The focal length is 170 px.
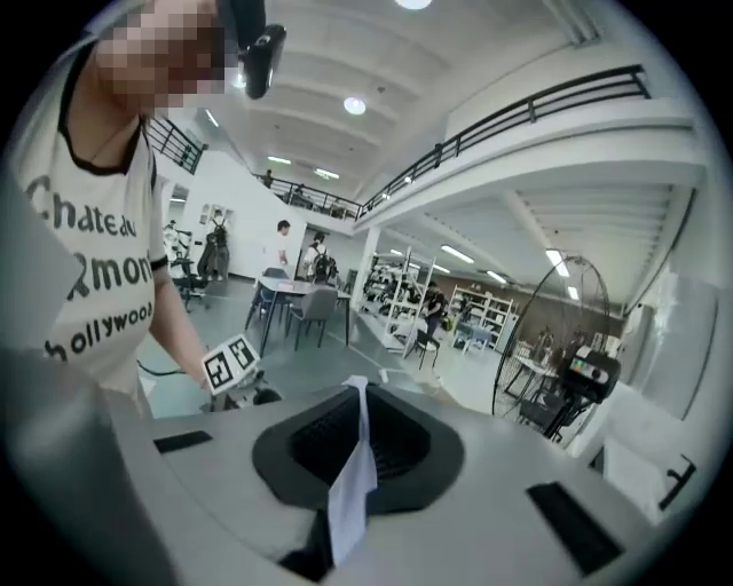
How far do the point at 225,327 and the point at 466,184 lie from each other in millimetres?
3386

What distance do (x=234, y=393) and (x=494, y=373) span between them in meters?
4.786

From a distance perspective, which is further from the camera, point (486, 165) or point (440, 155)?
point (440, 155)

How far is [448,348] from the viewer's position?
4369 millimetres

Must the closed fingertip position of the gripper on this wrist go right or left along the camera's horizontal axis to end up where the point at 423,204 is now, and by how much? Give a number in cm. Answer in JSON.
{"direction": "right", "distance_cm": 89.3}

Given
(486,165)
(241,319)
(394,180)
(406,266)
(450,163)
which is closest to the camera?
(486,165)

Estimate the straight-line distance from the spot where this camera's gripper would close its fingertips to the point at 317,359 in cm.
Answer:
199.2

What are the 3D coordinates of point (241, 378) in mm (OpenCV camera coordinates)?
(-196, 124, 225)

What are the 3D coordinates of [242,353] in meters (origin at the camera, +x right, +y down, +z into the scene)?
(-0.213, 0.092, 0.257)

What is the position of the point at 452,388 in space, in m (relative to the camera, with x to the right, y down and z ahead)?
(1.396, 1.417, 2.422)

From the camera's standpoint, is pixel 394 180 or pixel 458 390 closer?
pixel 458 390

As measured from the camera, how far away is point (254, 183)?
3755 mm

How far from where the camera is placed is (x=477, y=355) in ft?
14.446

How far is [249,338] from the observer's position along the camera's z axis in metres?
1.836

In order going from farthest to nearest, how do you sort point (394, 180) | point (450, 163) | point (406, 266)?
point (394, 180) → point (406, 266) → point (450, 163)

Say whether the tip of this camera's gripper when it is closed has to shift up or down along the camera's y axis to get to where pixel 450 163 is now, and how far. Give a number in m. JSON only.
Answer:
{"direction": "up", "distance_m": 1.800}

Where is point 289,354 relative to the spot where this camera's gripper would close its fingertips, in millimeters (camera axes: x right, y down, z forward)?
(-858, 564, 1723)

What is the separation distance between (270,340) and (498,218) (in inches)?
152.28

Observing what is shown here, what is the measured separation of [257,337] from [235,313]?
81.0 centimetres

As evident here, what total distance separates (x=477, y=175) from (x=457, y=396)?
9.509ft

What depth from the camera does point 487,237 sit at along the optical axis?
3.163 m

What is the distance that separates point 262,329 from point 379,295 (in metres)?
2.112

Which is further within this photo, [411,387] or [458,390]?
[458,390]

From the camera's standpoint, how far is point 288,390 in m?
1.299

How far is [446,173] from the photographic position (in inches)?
72.03

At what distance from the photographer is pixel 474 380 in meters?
2.843

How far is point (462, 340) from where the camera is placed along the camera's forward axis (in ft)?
15.022
